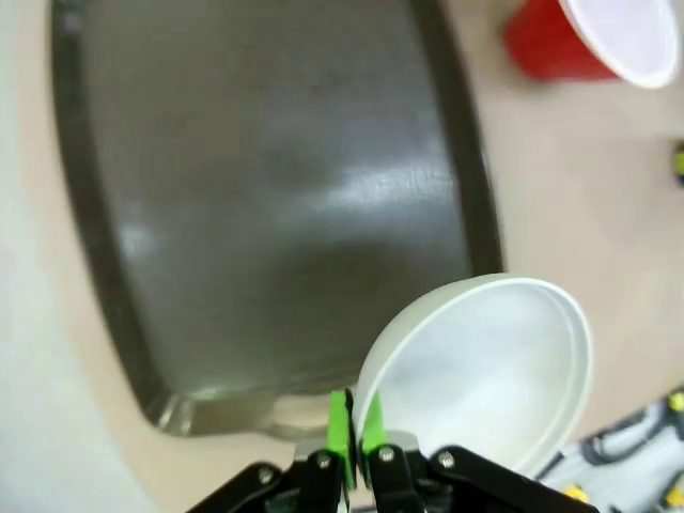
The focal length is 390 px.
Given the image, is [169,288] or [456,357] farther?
[169,288]

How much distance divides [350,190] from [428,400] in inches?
5.91

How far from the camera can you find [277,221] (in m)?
0.253

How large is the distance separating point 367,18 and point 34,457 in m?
0.495

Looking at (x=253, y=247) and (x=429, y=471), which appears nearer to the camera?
(x=429, y=471)

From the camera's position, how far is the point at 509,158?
273 millimetres

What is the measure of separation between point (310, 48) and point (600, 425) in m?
0.496

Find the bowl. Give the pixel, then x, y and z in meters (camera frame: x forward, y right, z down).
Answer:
[492,368], at (0.150, 0.067, 0.044)

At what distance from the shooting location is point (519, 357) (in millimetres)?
148

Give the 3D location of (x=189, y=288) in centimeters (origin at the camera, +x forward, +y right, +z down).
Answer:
(25.8, -10.1, 1.6)

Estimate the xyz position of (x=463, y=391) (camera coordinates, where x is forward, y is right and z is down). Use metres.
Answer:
(0.153, 0.055, 0.054)

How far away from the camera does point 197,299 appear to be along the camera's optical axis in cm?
26.1

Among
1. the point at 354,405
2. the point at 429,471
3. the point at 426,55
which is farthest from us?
the point at 426,55

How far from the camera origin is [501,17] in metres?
0.244

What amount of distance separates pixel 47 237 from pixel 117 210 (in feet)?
0.225

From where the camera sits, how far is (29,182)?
22.7 cm

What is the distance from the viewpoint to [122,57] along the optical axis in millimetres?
216

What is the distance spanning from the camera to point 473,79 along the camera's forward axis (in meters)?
0.255
